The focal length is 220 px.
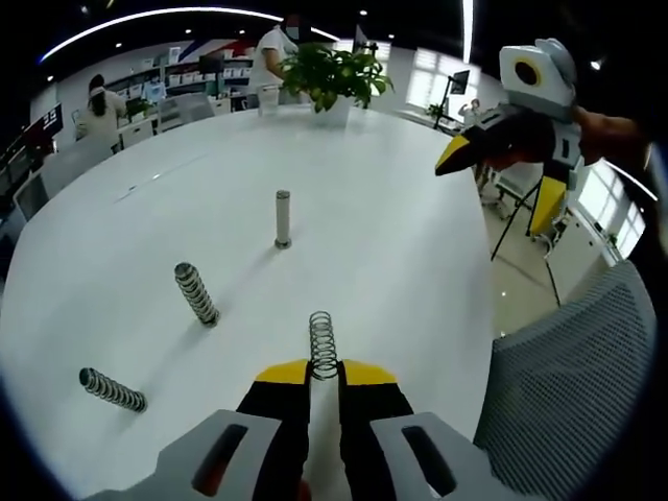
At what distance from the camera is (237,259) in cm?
19.6

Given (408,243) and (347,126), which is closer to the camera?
(408,243)

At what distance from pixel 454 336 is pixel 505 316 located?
5.186ft

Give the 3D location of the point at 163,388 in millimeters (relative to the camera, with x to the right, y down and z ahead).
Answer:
(-115, 89, 102)

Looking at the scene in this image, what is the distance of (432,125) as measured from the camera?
234.1 centimetres

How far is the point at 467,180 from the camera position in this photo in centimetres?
49.6

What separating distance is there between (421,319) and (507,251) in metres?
2.418

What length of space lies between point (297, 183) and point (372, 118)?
3.556ft

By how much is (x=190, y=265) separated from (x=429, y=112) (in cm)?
427.3

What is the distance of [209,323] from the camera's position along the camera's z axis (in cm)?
14.5

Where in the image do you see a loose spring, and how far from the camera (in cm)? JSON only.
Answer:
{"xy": [325, 344], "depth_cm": 14.8}

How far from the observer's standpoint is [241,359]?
132 mm

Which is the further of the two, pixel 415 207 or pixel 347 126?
pixel 347 126

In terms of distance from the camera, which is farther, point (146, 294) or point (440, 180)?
point (440, 180)

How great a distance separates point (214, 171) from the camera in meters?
0.333

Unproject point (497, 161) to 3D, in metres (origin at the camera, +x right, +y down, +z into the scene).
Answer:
(0.174, -0.102, 0.160)

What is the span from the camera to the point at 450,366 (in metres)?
0.142

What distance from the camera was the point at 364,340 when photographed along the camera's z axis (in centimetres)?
15.5

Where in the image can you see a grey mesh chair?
(563, 385)
